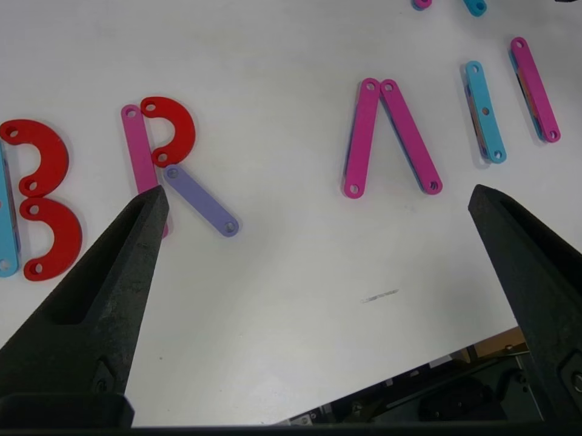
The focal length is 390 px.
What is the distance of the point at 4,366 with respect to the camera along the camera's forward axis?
6.9 centimetres

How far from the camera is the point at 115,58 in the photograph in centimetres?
37.5

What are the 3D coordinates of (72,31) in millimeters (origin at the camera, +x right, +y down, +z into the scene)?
(-211, -180, 373)

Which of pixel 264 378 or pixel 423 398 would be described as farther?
pixel 423 398

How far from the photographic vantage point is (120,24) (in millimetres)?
382

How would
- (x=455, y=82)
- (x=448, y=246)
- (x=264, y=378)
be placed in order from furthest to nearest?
(x=455, y=82) > (x=448, y=246) > (x=264, y=378)

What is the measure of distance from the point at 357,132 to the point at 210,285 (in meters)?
0.206

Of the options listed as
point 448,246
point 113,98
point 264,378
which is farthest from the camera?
point 448,246

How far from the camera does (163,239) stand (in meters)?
0.352

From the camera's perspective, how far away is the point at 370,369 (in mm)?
362

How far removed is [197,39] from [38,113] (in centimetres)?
16.5

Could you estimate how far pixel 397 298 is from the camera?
1.245 feet

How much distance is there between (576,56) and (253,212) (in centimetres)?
44.8

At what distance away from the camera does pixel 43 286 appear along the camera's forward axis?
1.076 feet

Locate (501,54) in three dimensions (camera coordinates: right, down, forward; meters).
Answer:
(0.250, -0.194, 0.458)

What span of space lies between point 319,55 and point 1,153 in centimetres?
31.4

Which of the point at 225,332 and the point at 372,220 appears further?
the point at 372,220

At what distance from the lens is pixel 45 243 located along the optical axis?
333 millimetres

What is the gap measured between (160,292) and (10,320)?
120 mm

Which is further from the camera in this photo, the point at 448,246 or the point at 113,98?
the point at 448,246

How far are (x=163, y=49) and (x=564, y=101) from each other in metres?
0.460

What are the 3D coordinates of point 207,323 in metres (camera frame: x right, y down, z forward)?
(-0.074, 0.093, 0.346)

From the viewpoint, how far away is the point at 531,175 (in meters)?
0.432
